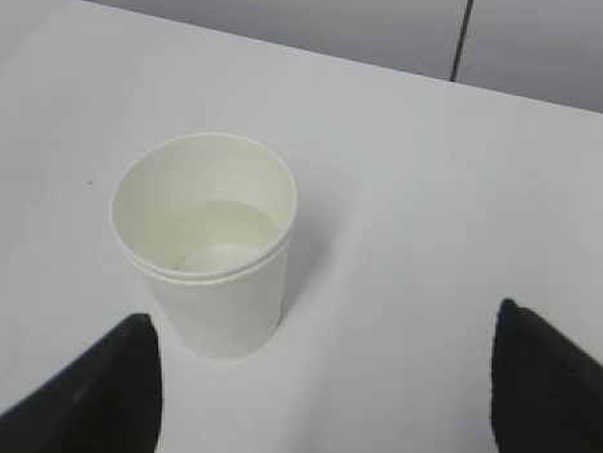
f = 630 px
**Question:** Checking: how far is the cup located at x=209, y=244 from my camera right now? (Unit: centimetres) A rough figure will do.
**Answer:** The estimated depth of the cup located at x=209, y=244 from the camera is 33 cm.

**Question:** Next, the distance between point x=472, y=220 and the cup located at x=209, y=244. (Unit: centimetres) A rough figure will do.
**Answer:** A straight line from point x=472, y=220 to the cup located at x=209, y=244 would be 15 cm long.

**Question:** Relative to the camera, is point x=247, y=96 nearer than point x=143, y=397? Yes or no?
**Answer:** no

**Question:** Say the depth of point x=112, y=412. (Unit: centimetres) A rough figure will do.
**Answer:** The camera depth at point x=112, y=412 is 10 cm.

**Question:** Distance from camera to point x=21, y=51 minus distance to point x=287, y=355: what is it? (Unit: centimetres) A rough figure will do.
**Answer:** The additional distance from the camera to point x=21, y=51, beyond point x=287, y=355, is 15 cm.

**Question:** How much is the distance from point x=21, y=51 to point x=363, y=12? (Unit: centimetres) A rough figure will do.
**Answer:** The direct distance between point x=21, y=51 and point x=363, y=12 works out to 24 cm.

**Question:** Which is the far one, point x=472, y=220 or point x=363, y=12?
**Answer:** Measured from the camera, the farther of point x=472, y=220 and point x=363, y=12 is point x=363, y=12.

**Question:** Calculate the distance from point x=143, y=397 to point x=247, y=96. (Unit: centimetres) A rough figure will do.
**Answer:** The distance separating point x=143, y=397 and point x=247, y=96 is roughly 34 cm.

